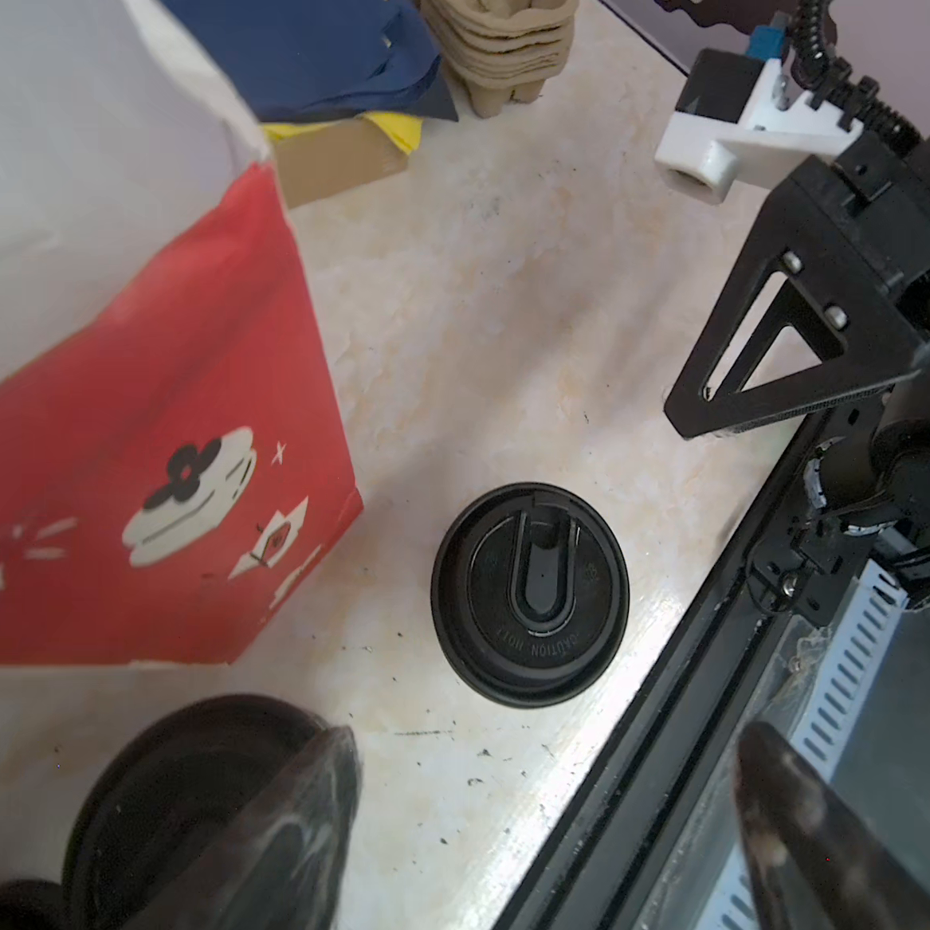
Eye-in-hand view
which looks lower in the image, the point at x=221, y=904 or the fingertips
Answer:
the point at x=221, y=904
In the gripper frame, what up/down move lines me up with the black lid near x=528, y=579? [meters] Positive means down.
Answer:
0.06
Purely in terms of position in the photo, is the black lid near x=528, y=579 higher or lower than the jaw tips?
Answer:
higher
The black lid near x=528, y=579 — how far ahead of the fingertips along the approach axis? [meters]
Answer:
0.12
